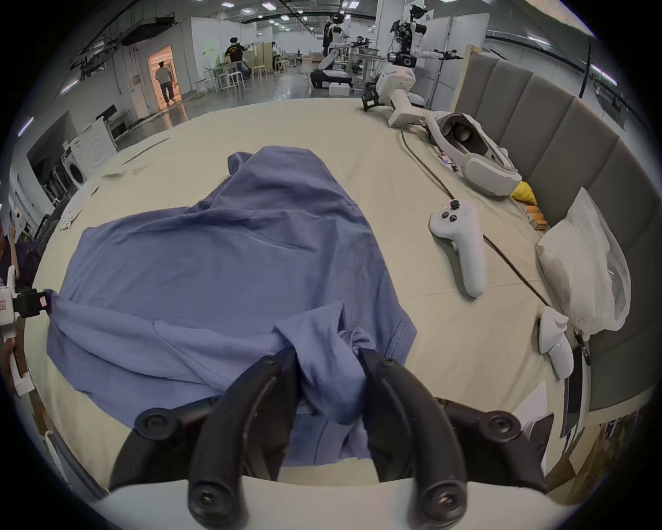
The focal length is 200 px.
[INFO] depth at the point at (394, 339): 0.158 metres
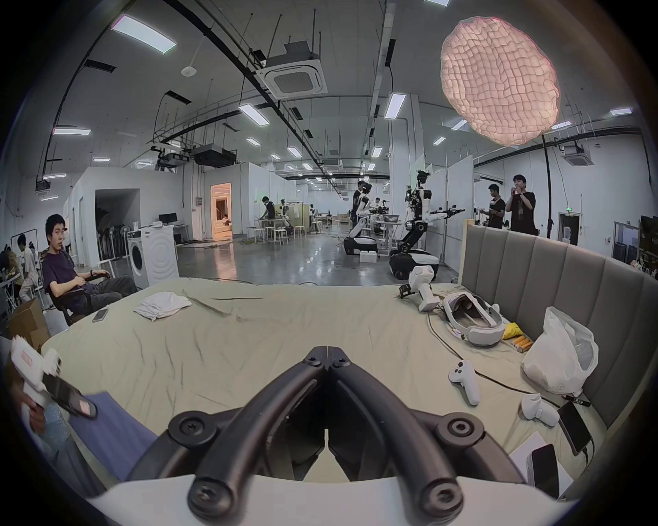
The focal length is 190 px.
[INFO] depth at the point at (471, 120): 0.809 metres
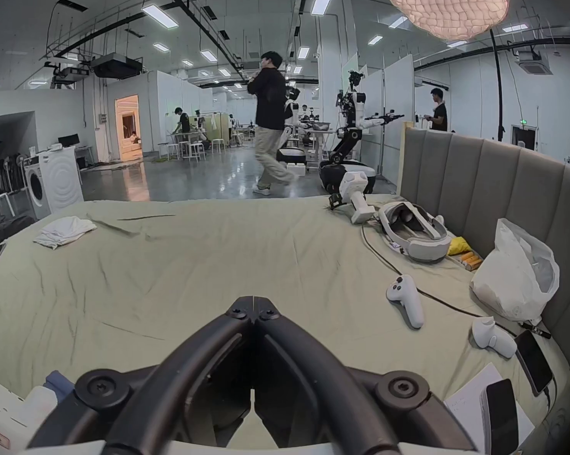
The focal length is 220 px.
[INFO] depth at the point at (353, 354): 0.327 metres
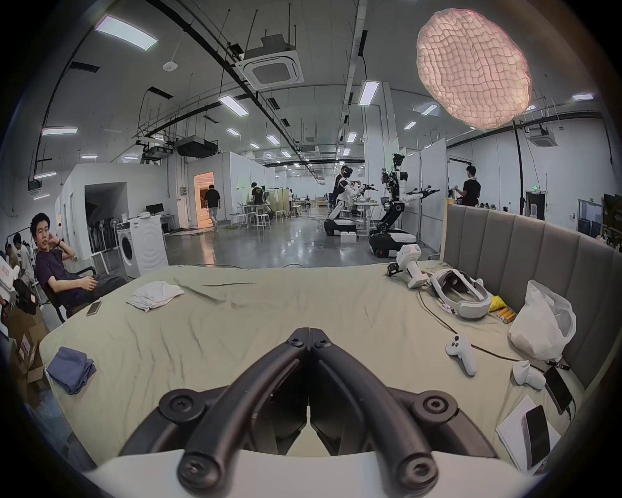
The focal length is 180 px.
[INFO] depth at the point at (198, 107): 3.908 metres
